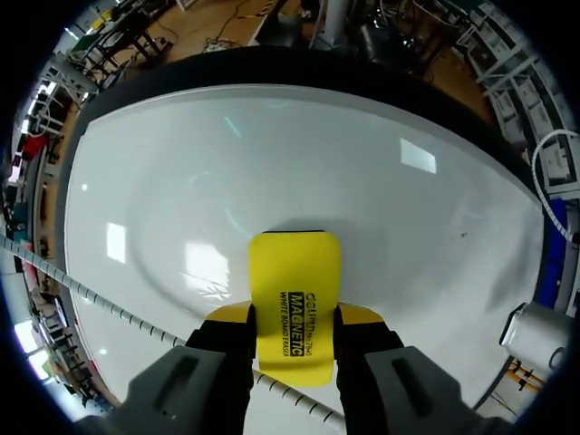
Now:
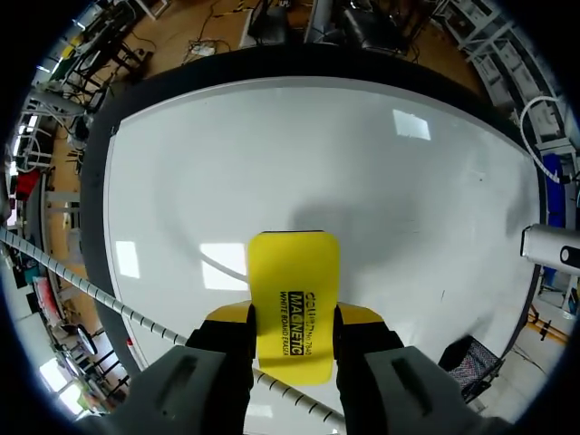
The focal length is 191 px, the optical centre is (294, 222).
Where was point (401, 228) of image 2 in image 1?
hidden
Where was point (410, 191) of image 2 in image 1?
hidden
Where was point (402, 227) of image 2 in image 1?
hidden
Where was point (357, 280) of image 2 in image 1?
hidden
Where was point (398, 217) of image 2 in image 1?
hidden
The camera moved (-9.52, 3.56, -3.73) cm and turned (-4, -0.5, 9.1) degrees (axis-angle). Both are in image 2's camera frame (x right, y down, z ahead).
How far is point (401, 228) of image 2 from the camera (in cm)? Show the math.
In image 1: hidden, so can't triangulate
Depth by eye ≈ 16.4 cm
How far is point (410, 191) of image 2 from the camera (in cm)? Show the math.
In image 1: hidden, so can't triangulate
Depth by eye ≈ 16.2 cm
